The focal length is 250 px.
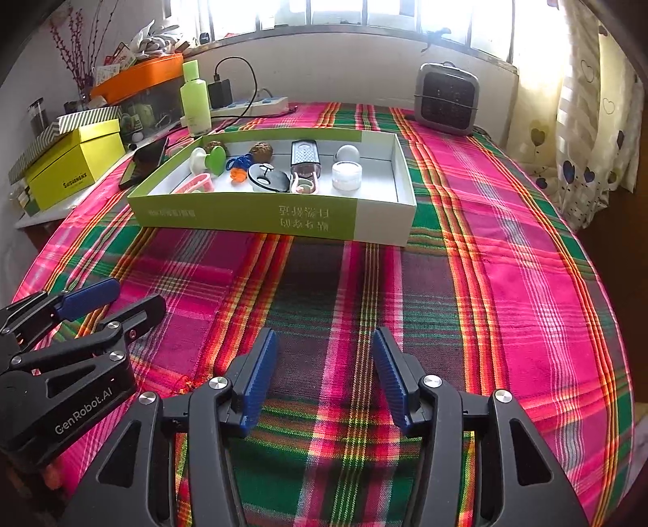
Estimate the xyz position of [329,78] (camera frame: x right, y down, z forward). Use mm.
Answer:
(19, -501, 502)

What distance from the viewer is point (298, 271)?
6.19 inches

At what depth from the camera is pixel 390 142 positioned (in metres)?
0.24

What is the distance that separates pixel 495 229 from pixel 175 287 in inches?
10.34

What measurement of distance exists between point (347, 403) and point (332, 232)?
0.11 metres

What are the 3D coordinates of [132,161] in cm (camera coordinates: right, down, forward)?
(-33.1, -19.3, 30.9)

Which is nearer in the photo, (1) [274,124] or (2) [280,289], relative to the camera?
(2) [280,289]

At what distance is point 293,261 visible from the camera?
0.535 feet

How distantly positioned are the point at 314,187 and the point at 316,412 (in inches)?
6.36

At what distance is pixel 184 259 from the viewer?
16.7cm

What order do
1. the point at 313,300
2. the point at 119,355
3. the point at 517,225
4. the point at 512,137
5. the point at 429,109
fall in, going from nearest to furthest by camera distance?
the point at 119,355, the point at 313,300, the point at 517,225, the point at 429,109, the point at 512,137

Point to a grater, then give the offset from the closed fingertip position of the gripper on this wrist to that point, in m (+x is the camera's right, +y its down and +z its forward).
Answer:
[306, 157], offset (-0.016, -0.141, 0.082)

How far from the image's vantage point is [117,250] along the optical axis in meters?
0.18

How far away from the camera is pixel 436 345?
0.399ft

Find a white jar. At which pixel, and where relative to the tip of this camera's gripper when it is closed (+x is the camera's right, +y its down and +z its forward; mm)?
(345, 175), offset (19, -120, 75)

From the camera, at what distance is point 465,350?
11.7 cm

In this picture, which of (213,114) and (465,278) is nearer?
(465,278)

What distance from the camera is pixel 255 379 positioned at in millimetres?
80

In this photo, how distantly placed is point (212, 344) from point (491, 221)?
0.24 meters
